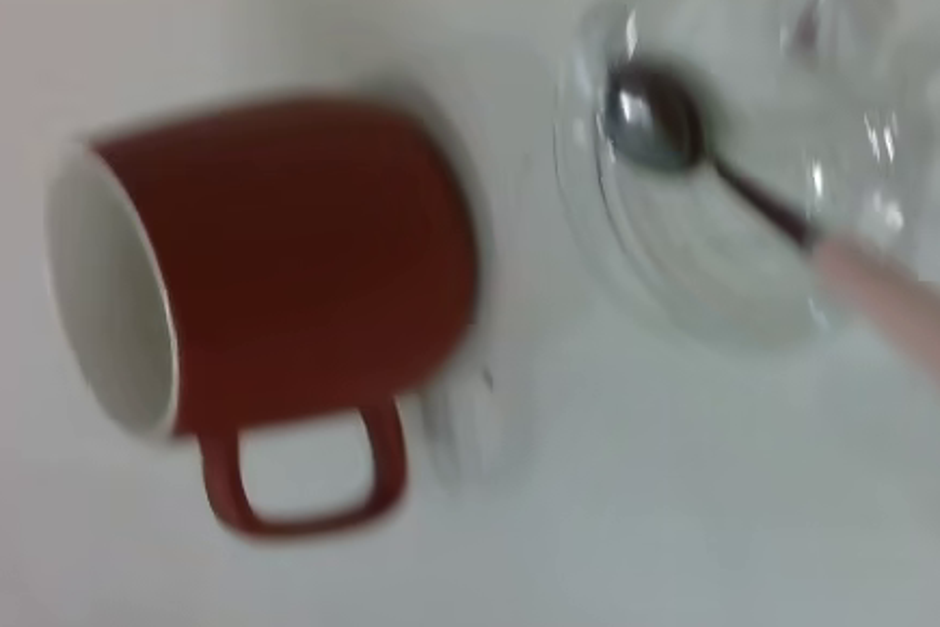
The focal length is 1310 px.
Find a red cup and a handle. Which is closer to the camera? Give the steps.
Red cup: pixel (264, 264), depth ≈ 31.4 cm
Handle: pixel (232, 504), depth ≈ 35.0 cm
Depths: 31.4 < 35.0
Closer: red cup
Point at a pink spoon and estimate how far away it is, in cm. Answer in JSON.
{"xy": [634, 113], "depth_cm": 30.1}
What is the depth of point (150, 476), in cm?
58.4
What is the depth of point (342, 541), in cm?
46.9
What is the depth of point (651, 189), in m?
0.308
